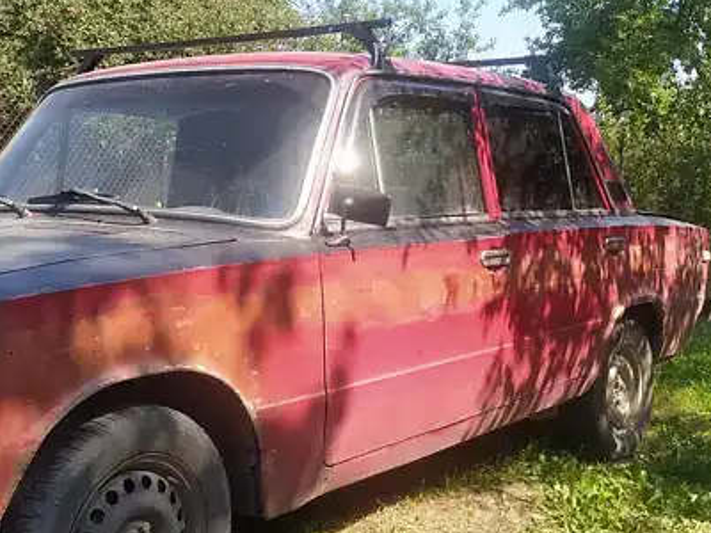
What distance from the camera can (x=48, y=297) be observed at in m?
2.74

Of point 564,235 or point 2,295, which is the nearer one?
point 2,295

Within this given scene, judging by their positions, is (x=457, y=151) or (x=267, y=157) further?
(x=457, y=151)

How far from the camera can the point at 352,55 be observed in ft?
13.7

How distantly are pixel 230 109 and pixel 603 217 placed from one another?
2.27 m

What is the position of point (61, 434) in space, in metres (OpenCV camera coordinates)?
(-0.80, 0.46, 2.87)

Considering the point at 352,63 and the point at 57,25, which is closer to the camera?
the point at 352,63

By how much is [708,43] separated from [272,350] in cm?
1817

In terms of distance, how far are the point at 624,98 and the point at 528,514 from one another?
16.4m

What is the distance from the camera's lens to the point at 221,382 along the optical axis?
319cm

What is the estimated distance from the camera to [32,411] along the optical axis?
2691 millimetres

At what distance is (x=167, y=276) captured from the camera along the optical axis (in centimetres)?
303

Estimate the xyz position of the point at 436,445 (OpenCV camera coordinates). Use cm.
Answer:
(32, 71, 416)

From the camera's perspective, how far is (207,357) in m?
3.13

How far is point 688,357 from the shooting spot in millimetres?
8306

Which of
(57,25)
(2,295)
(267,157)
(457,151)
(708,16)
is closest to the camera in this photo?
(2,295)

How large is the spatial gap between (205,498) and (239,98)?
149cm

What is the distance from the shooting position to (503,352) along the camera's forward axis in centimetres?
444

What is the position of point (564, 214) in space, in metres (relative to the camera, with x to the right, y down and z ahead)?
(1.00, -0.25, 5.03)

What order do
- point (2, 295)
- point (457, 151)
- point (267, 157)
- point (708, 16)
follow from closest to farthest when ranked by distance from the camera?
point (2, 295) < point (267, 157) < point (457, 151) < point (708, 16)

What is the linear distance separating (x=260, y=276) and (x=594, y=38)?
18930 mm

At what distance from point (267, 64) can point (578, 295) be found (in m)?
1.92

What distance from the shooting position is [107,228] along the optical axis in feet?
11.5
